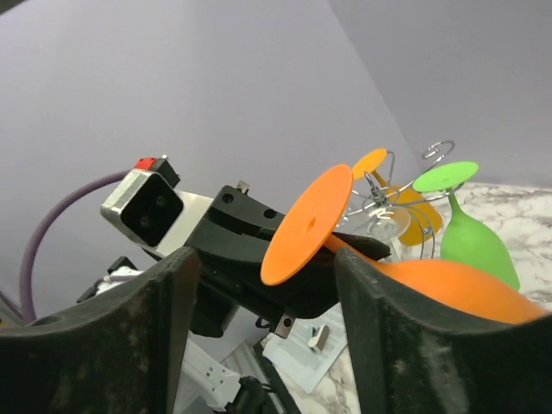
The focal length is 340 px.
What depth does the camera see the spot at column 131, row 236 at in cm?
22.9
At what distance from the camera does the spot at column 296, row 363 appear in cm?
77.1
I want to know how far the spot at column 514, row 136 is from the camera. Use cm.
72.8
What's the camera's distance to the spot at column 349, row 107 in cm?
94.2
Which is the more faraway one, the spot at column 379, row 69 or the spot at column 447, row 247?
spot at column 379, row 69
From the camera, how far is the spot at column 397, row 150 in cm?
102.4
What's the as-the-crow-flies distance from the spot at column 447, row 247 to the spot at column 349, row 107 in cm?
62.0
